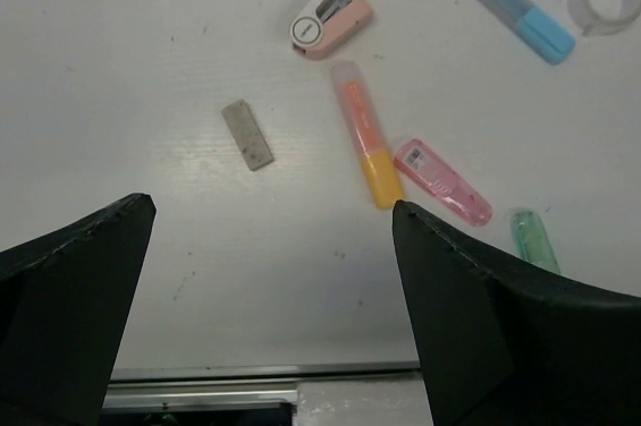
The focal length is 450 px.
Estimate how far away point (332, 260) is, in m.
0.35
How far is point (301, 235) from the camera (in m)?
0.35
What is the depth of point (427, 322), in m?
0.11
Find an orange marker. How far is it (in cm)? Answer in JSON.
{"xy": [360, 114], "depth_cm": 34.0}
